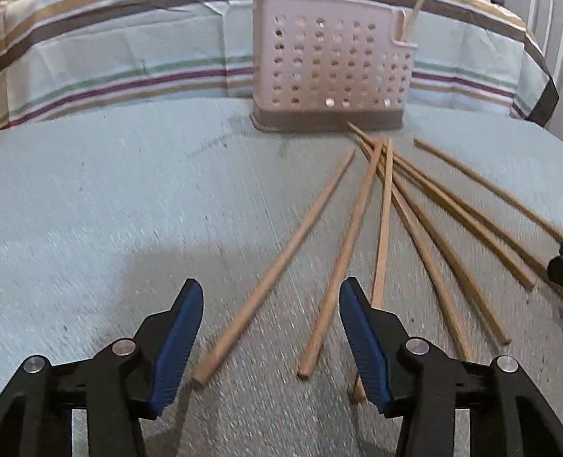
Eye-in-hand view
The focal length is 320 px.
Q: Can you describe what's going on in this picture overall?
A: Several thin brown sticks, which look like chopsticks, are scattered across a flat surface. Behind them stands a pale pinkish container dotted with small holes, with striped fabric further back. Dark gripper fingers reach in from the bottom edge.
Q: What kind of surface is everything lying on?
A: A flat, grey speckled surface
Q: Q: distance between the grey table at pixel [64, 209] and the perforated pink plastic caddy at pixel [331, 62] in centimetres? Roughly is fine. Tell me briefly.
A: Straight line: 28 cm.
